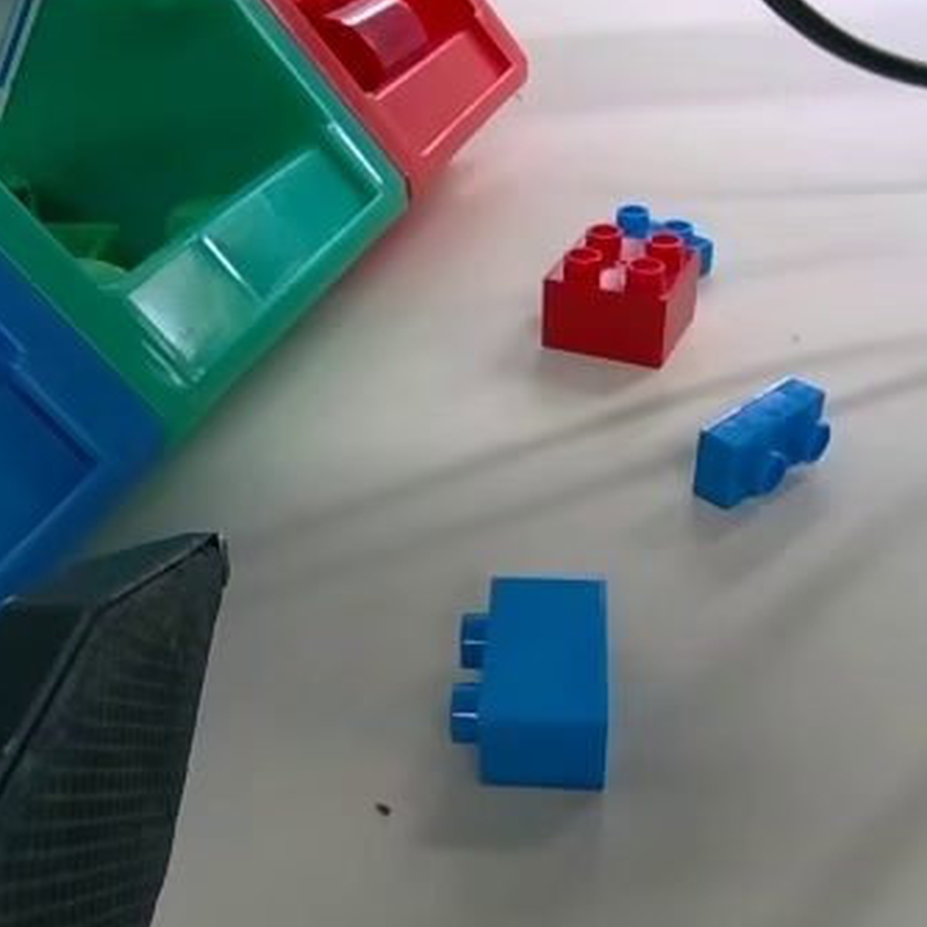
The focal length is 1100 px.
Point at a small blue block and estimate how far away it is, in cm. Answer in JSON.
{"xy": [775, 434], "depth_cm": 21.8}
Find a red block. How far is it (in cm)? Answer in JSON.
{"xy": [620, 298], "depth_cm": 26.1}
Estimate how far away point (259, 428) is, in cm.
24.4
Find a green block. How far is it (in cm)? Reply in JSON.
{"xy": [201, 184], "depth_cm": 28.4}
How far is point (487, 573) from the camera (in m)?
0.204
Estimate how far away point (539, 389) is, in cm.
25.8
